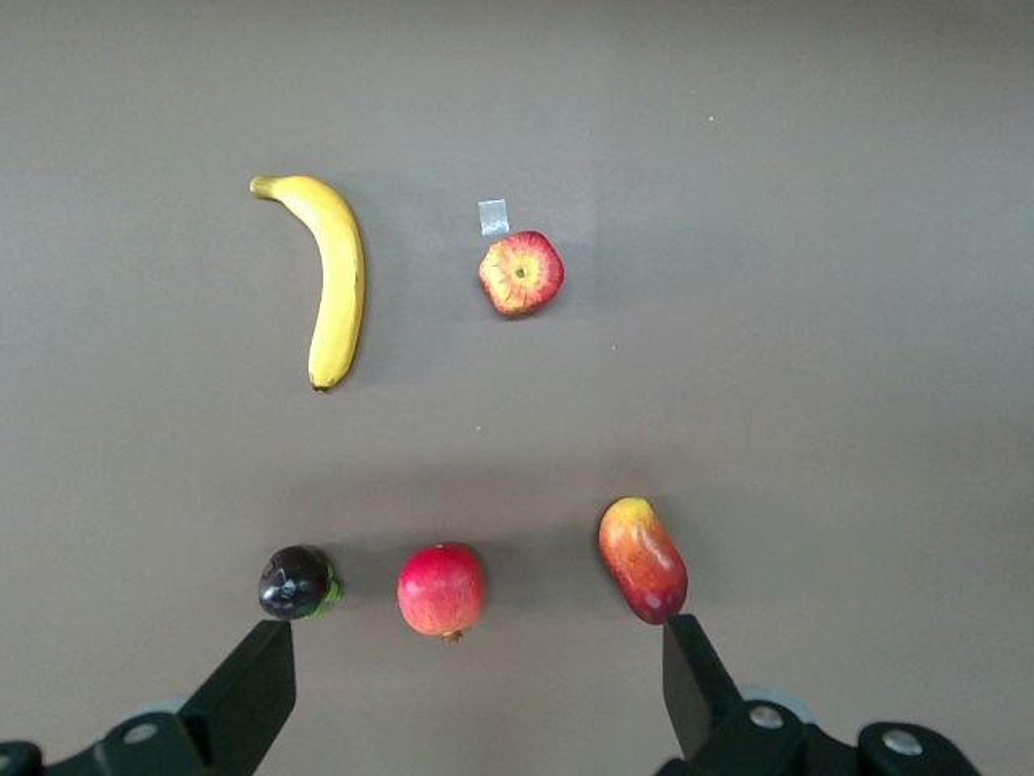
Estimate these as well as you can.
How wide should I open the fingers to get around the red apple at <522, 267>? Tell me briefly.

The red apple at <522, 267>: about 2.7 inches.

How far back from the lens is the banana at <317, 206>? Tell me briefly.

Maybe 20.7 inches.

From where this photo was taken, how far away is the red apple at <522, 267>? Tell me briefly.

That's 20.8 inches.

